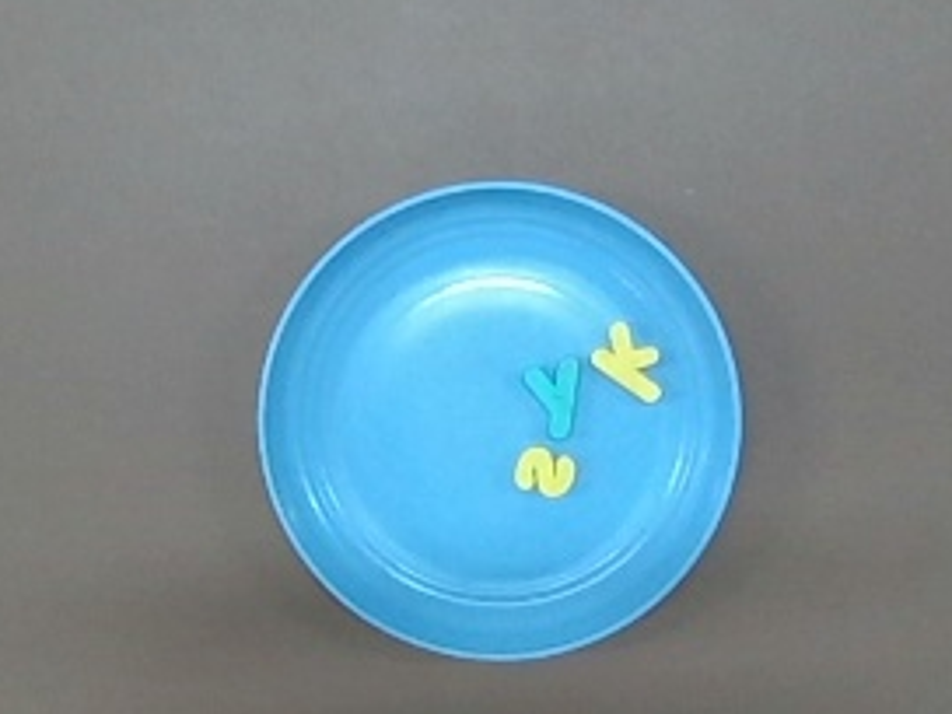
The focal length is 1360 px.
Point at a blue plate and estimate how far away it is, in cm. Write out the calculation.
Location: (498, 474)
Edges: (331, 252), (668, 589)
Size in the image = sqrt((668 - 331)**2 + (589 - 252)**2) = 477 px
Actual size ~ 19.6 cm
Distance = focal length * actual size / size in the image = 1360 * 19.6 / 477 = 55.9 cm
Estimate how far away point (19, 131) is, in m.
0.572
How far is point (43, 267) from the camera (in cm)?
58.0
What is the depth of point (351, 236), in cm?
54.3
